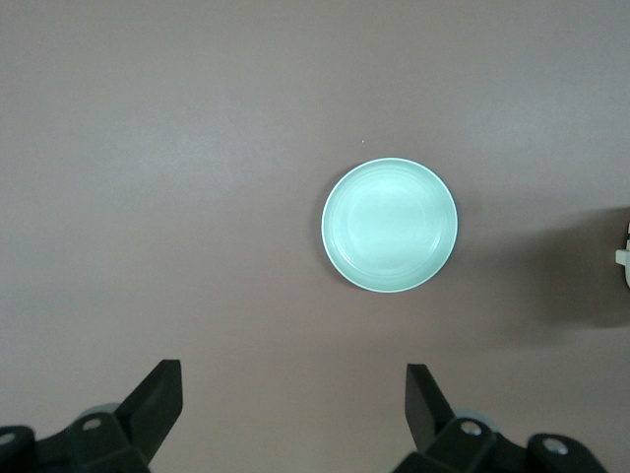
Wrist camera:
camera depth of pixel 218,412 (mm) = 587
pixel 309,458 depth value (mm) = 588
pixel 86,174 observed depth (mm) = 550
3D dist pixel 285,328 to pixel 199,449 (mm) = 244
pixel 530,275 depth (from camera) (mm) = 539
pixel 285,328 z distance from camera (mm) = 567
